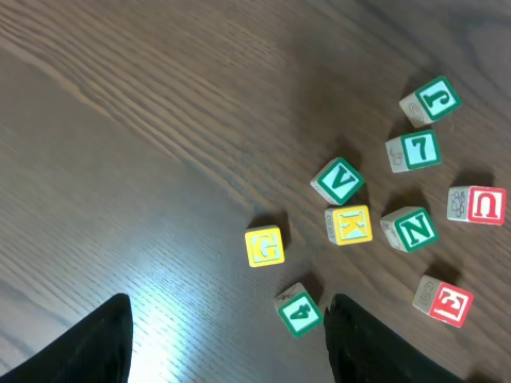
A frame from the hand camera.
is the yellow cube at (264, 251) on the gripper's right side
yes
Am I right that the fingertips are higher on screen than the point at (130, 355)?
yes
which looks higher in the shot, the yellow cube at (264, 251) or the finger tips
the yellow cube at (264, 251)
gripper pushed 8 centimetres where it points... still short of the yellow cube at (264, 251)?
yes
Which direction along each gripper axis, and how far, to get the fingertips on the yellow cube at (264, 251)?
right by 3.3 centimetres, down by 10.2 centimetres and forward by 17.0 centimetres
